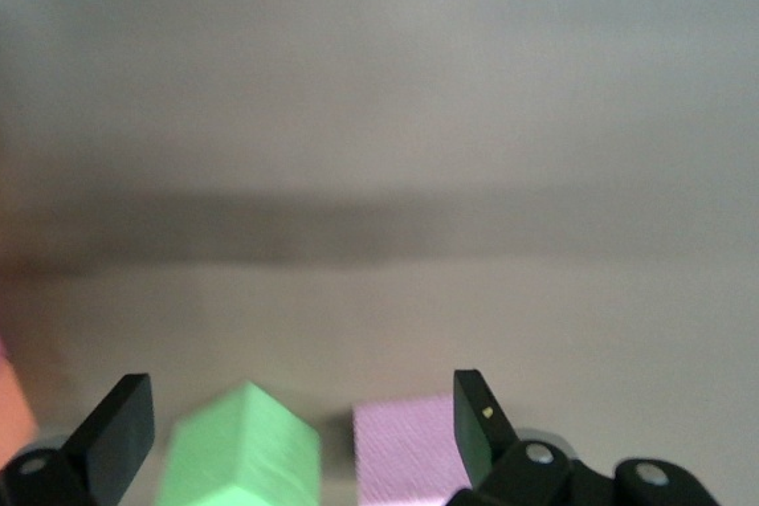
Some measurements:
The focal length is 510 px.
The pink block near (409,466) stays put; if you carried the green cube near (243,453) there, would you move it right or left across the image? Right.
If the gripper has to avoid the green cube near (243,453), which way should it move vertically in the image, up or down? Up.
